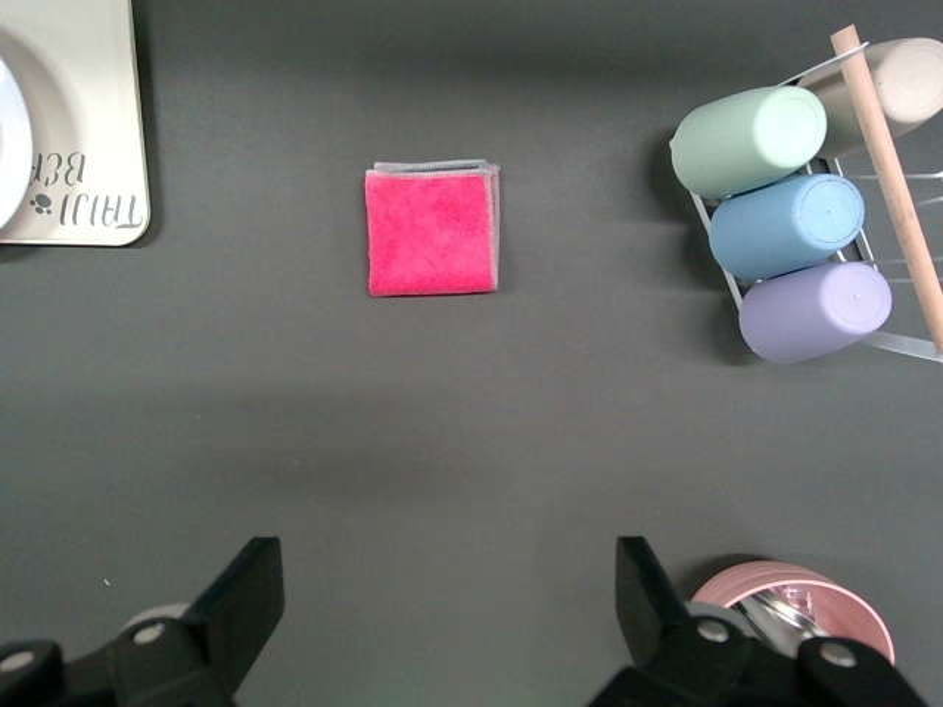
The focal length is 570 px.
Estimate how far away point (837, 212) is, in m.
0.39
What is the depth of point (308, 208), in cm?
54.2
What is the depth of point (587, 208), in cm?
53.8
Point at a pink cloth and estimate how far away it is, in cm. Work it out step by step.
Pixel: (430, 217)
Edge pixels: (431, 166), (434, 294)
Apparent span = √((434 - 431)² + (294 - 166)²) = 128 px
Real span ≈ 11.8 cm
Depth = focal length × real span / apparent span = 570 × 11.8 / 128 = 52.5 cm
